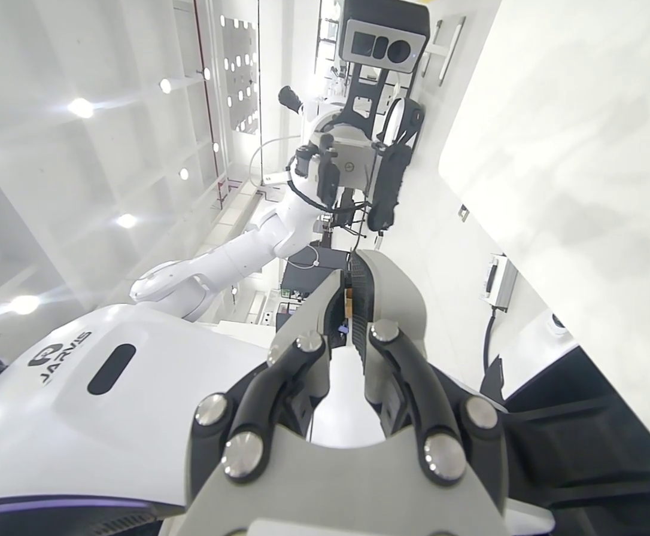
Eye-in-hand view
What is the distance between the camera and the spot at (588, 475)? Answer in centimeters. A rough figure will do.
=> 46 centimeters or so.
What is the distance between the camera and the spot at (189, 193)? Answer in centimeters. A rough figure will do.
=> 638 centimeters or so.
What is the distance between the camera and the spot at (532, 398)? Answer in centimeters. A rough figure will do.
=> 62 centimeters or so.
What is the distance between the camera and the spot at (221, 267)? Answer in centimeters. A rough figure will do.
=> 59 centimeters or so.
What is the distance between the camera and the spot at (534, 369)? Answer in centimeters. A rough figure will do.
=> 63 centimeters or so.
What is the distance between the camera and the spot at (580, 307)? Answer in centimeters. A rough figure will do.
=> 26 centimeters or so.
